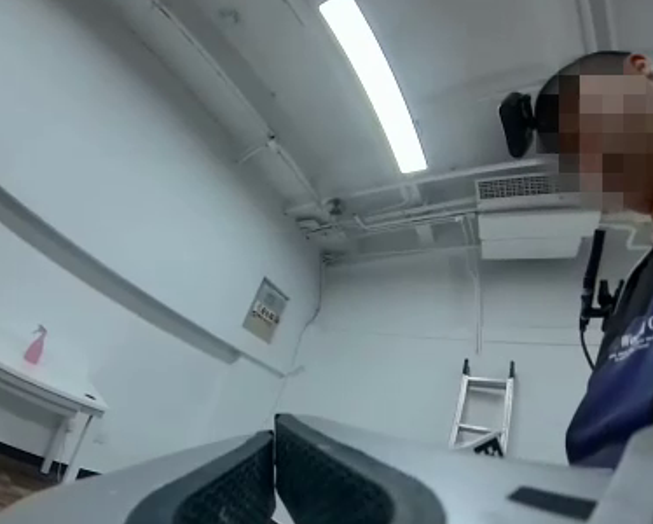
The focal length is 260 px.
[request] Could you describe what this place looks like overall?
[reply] It's a plain room with pale walls, pipes along the ceiling and a long bright light overhead. A person in dark blue clothing stands at the right, with a ladder by the far wall and a white table at the left. The dark gripper jaws show at the bottom of the view.
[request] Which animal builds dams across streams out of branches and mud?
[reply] The beaver
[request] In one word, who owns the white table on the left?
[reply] Unknown
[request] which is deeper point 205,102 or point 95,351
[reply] Point 205,102
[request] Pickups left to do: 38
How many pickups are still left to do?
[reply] 38 pickups
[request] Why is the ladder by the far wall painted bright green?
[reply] The ladder isn't green; it's a silvery metal color with dark tips.
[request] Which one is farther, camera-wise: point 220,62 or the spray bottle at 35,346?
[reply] Point 220,62
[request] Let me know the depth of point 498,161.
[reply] 228 cm
